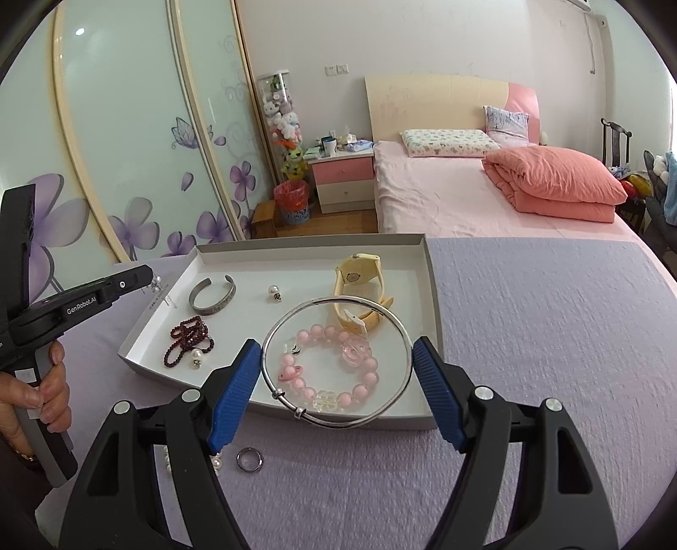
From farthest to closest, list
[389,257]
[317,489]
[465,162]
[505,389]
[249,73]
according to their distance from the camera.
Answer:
[249,73] > [465,162] > [389,257] > [505,389] > [317,489]

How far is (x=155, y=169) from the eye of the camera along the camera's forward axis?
2.914 ft

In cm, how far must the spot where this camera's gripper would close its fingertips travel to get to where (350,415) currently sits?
5.4

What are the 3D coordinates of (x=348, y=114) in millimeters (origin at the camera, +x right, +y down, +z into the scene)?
(88, -1263, 1774)

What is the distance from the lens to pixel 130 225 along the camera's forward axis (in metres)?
0.771

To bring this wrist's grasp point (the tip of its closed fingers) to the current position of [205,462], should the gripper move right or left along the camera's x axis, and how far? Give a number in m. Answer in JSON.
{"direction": "left", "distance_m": 0.033}

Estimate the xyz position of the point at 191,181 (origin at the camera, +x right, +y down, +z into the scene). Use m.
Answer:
(-0.761, -0.485, 1.147)

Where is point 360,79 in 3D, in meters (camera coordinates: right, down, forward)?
(0.176, -1.489, 1.583)

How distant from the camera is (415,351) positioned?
0.109m

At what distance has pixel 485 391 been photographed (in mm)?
69

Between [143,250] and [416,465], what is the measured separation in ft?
3.700

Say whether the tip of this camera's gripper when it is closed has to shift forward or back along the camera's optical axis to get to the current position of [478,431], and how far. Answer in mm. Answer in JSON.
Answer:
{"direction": "back", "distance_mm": 74}

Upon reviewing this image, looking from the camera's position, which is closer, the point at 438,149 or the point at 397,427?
the point at 397,427

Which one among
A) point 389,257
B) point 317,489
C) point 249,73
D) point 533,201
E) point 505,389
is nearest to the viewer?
point 317,489

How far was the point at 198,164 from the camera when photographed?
3.873 ft

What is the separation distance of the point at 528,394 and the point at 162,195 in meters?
1.320

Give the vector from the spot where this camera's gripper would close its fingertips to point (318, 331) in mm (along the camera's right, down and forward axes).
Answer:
(-18, 14, 103)

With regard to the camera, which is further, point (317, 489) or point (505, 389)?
point (505, 389)

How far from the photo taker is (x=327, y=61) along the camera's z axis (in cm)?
150.8

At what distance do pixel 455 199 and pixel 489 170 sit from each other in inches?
16.48

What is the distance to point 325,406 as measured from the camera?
179mm

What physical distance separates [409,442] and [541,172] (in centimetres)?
112.5

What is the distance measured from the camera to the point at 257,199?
185.1 centimetres

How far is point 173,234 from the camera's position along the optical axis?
1034mm

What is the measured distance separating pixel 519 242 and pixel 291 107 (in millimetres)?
1903

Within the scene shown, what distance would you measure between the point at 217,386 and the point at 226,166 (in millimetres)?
1654

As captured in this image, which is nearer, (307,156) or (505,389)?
(505,389)
